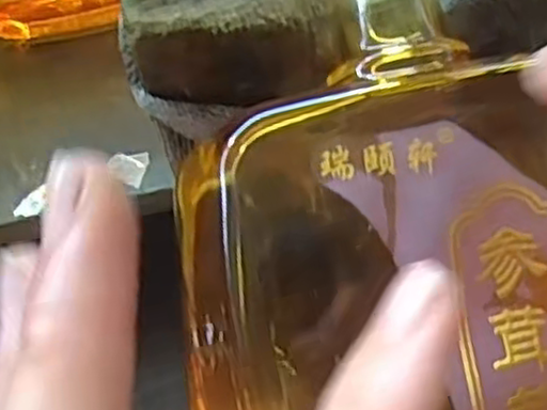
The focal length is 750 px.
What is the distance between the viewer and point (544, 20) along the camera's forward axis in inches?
6.87

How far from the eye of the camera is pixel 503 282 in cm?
14.2

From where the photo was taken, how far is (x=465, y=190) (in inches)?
5.62

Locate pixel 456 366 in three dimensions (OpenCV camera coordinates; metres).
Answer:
(0.035, 0.031, 0.138)

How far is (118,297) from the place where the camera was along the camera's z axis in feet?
0.355

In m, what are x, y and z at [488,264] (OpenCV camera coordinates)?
(0.043, 0.012, 0.142)

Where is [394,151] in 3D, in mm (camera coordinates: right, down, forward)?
(24, -10, 144)

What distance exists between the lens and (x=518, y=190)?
5.60 inches

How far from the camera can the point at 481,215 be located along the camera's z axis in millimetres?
143

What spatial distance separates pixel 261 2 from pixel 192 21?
0.015 m

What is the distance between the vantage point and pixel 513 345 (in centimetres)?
13.9

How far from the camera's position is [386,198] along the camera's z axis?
0.143 m

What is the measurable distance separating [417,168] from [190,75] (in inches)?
2.41

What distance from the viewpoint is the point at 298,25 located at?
17.0cm
